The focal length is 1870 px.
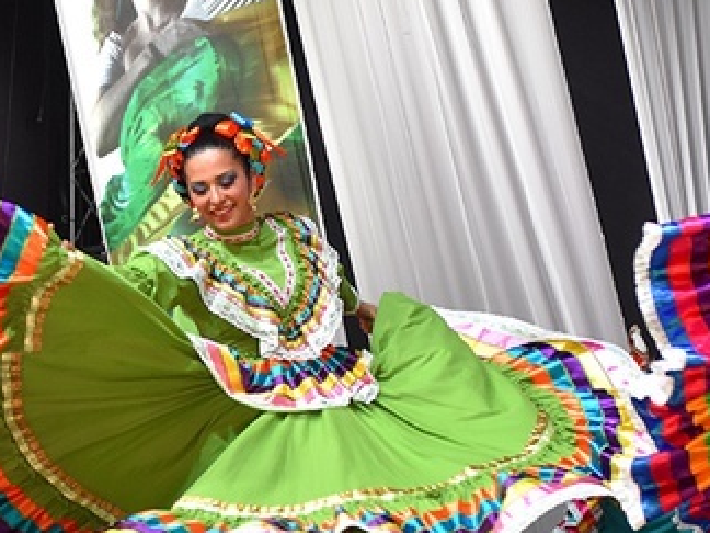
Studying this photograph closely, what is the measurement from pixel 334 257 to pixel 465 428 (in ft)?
1.81

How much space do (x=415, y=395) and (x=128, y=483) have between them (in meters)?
0.57

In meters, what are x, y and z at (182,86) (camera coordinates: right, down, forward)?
(-0.62, -0.65, 6.79)

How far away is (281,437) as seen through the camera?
3.31 m

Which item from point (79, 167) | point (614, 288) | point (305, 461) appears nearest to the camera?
point (305, 461)

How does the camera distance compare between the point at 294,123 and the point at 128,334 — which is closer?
the point at 128,334

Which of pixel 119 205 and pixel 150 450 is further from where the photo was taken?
pixel 119 205

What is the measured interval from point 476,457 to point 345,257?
12.8ft

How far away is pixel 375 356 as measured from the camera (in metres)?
3.62

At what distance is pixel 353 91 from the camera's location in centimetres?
661

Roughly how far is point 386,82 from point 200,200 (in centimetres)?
291

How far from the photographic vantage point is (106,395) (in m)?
3.50

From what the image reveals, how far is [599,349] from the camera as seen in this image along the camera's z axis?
3.64m

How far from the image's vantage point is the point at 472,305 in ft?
21.0

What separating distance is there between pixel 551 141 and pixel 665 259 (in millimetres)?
3277

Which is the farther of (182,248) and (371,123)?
(371,123)

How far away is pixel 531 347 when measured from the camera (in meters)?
3.70

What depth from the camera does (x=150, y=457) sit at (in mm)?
3540

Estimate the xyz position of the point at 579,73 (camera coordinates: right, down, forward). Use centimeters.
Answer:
(77, -66, 651)

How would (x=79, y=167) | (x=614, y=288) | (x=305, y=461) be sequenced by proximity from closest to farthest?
(x=305, y=461) < (x=614, y=288) < (x=79, y=167)

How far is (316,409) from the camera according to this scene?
338cm

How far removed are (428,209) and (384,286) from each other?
0.39m

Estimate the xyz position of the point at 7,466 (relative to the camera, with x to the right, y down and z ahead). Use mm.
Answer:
(-648, 372, 3445)
